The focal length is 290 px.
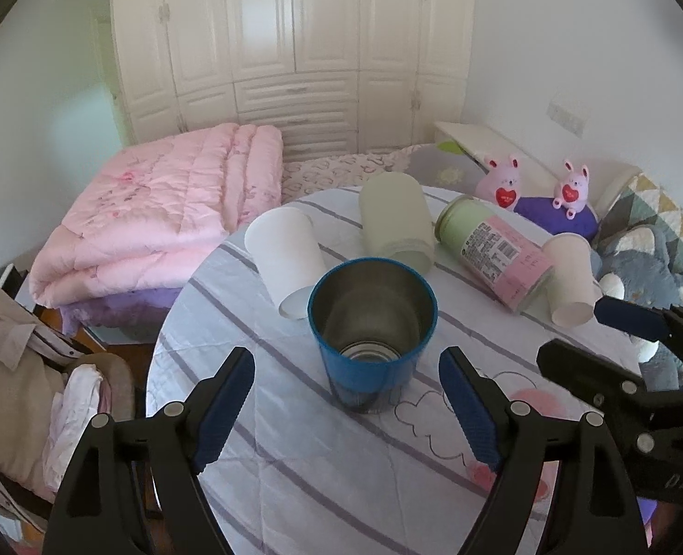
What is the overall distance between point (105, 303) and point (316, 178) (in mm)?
1066

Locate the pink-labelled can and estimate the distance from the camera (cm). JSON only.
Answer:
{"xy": [499, 257], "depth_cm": 24.5}

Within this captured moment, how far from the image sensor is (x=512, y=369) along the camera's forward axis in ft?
0.717

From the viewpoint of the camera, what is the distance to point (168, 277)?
2.263ft

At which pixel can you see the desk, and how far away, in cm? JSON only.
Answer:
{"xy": [268, 438], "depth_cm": 18.6}

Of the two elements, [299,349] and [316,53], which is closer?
[299,349]

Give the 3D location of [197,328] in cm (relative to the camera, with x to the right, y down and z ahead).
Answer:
(-14.2, 5.0, 25.2)

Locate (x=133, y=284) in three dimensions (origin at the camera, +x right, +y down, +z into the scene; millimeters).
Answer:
(-615, 22, 679)

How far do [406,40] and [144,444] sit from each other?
2.057 meters

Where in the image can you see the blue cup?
(373,331)

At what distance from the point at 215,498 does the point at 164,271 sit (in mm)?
690

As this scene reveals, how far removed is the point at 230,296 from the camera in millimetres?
280

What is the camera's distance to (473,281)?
0.956 ft

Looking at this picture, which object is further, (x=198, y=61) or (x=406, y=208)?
(x=198, y=61)

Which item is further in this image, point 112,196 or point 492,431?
point 112,196

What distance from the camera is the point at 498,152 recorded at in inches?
47.00

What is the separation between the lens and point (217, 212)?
0.704m

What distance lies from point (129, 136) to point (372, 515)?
7.634ft

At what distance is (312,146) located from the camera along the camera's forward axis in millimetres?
1807

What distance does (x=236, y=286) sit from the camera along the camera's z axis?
0.948 feet
